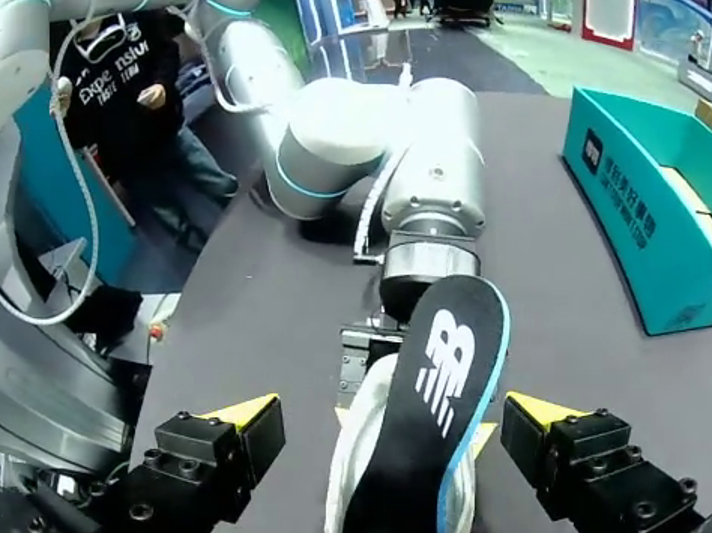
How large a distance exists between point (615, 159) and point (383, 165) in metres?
0.293

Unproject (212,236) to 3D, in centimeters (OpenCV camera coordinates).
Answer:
(-25.2, -5.5, 51.7)

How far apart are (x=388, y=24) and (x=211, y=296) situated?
746.5cm

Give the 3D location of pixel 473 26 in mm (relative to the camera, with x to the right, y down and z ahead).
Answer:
(2389, -5429, 5241)

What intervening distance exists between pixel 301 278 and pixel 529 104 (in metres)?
0.686

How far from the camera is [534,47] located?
12.790 ft

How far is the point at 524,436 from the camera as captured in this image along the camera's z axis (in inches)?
3.33

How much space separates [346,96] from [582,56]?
6.064 meters

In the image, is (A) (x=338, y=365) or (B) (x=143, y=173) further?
(B) (x=143, y=173)

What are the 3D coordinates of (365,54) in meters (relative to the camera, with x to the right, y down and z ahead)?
(0.060, -3.748, 4.743)

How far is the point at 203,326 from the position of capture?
386mm

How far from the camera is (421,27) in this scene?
5.420m

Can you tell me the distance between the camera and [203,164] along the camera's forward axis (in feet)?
4.141

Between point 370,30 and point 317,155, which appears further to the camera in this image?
point 370,30

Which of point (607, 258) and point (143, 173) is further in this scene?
point (143, 173)

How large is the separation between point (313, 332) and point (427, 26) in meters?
7.642

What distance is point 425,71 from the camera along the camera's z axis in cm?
344.8

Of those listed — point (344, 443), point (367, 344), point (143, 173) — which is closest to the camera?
point (344, 443)

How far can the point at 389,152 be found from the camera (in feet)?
0.957

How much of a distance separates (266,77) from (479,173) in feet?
0.949

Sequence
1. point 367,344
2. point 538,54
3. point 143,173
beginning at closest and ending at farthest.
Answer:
point 367,344 < point 143,173 < point 538,54

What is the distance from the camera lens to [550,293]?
0.983 ft

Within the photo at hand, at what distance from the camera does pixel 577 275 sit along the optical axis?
0.304 metres
